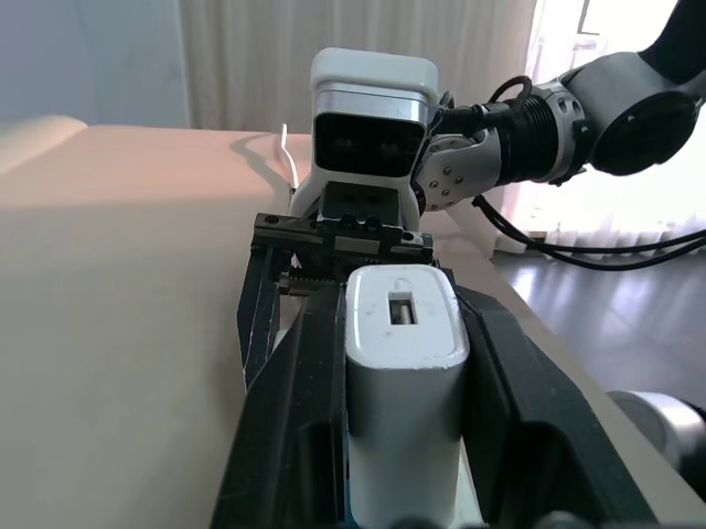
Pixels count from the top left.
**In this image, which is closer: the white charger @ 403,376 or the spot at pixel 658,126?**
The white charger @ 403,376

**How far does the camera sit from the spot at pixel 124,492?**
5.6 inches

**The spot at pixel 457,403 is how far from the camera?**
3.0 inches

